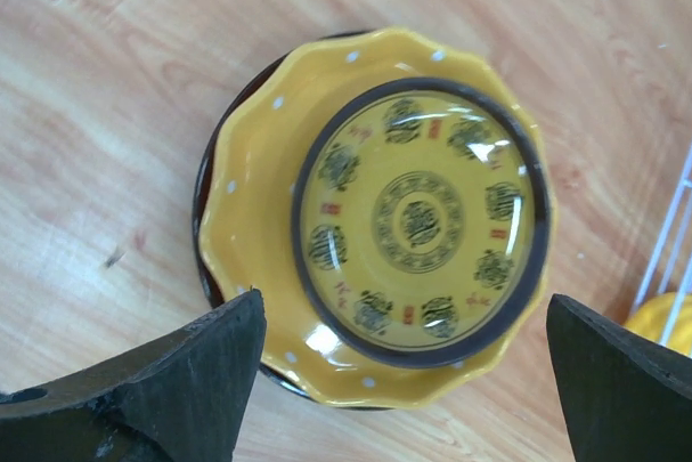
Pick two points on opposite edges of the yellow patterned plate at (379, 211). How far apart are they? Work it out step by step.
Physical span ≈ 19.2 cm
Opposite edges: (285, 58), (478, 373)
Span in the image = √((478 − 285)² + (373 − 58)²) = 369 px
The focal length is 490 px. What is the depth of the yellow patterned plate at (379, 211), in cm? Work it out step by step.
Distance from the camera = focal length × physical span / span in the image = 490 × 19.2 / 369 = 25.5 cm
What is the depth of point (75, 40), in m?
0.221
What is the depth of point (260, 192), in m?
0.236
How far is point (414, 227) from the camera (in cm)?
26.7
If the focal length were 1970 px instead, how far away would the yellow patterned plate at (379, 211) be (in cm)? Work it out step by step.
Distance from the camera = focal length × physical span / span in the image = 1970 × 19.2 / 369 = 102.5 cm
